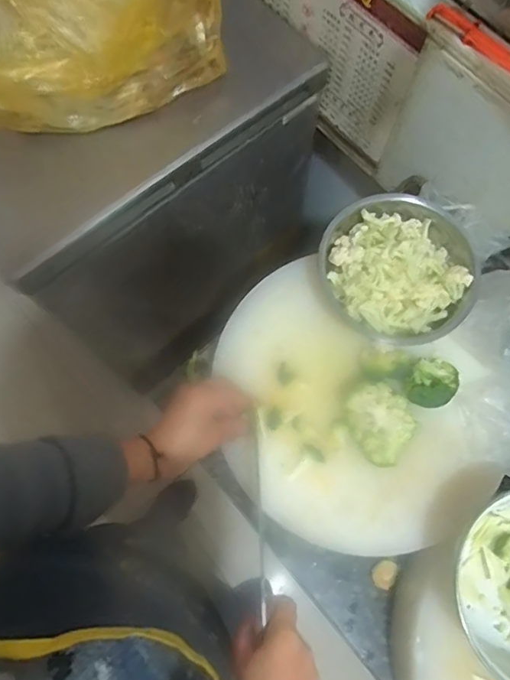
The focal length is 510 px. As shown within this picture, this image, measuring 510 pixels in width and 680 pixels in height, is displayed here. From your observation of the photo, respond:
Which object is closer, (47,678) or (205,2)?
(47,678)

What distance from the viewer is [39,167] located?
0.752 m

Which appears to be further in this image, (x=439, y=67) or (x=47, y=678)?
(x=439, y=67)

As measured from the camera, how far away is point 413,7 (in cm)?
63.7

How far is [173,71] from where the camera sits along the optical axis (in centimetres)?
69.5

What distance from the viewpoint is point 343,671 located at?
1.315 m

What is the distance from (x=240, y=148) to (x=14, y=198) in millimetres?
353

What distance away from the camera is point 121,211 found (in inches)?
27.56

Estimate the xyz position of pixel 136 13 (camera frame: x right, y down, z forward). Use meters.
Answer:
(-0.142, -0.391, 0.597)

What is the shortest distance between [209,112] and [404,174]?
1.099 ft

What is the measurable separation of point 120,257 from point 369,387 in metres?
0.427

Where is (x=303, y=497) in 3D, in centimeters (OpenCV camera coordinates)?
(5.3, 17.2, 55.9)

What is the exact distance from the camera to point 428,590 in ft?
1.841

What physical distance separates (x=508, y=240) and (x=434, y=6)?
0.327 metres

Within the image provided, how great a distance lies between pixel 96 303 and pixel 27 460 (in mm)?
423

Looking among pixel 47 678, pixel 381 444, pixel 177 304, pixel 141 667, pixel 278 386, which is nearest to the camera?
pixel 47 678

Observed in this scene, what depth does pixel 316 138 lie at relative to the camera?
975mm

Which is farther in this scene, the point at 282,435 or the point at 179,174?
the point at 179,174

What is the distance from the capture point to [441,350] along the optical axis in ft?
2.187

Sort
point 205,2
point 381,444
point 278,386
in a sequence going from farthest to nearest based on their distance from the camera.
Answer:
point 205,2 > point 278,386 > point 381,444

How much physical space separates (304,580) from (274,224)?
28.85 inches

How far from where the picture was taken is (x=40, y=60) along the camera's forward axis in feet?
1.973

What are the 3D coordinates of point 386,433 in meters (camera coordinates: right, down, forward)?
(0.144, 0.102, 0.557)
